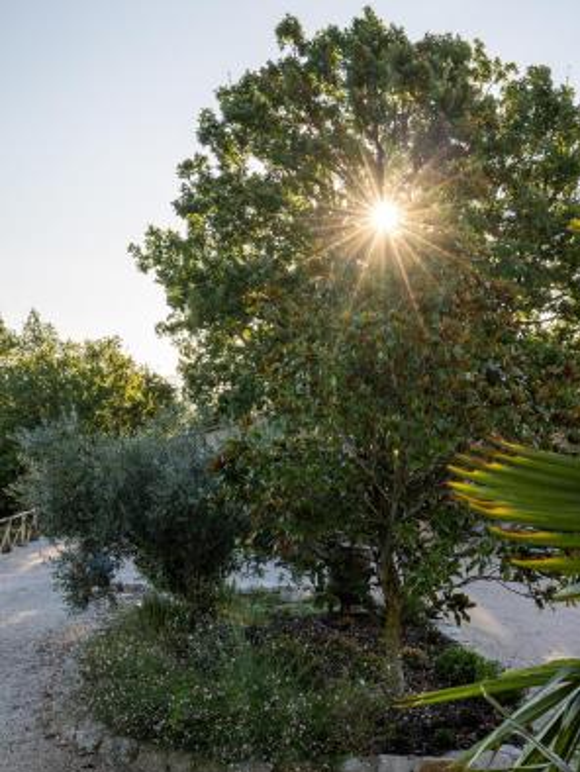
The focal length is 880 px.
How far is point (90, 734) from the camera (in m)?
7.89
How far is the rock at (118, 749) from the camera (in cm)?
758.4
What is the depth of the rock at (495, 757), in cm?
737.1
